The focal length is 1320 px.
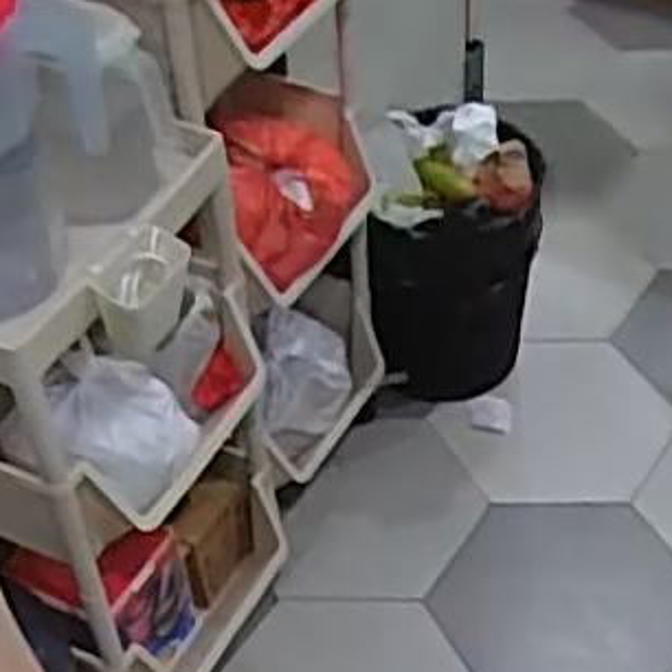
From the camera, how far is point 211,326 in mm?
1466

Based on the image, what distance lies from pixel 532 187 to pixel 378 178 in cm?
23.2

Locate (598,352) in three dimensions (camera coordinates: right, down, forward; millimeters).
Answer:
(415, 26, 2081)

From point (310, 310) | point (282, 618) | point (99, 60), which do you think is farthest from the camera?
point (310, 310)

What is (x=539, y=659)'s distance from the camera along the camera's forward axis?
5.330 feet

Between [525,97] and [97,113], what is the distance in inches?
68.01

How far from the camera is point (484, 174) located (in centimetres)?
190.6

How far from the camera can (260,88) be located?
187.3 cm

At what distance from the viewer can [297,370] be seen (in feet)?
6.013

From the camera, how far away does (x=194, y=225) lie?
1506mm

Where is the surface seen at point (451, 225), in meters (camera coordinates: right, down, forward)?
(0.156, -0.149, 1.798)

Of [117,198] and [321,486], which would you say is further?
[321,486]

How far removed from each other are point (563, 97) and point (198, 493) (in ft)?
4.741

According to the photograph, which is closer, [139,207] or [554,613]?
[139,207]

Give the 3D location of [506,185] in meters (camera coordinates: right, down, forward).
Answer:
(0.240, -0.211, 1.874)

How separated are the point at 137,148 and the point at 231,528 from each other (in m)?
0.540

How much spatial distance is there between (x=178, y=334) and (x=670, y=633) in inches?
28.06

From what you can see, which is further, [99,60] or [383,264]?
[383,264]

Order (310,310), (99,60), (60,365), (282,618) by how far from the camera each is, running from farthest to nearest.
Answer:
(310,310), (282,618), (60,365), (99,60)

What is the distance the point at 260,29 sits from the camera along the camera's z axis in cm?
144.0

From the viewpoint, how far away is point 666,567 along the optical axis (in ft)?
5.565

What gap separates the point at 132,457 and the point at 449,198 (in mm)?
736

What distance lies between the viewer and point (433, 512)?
1.820 meters
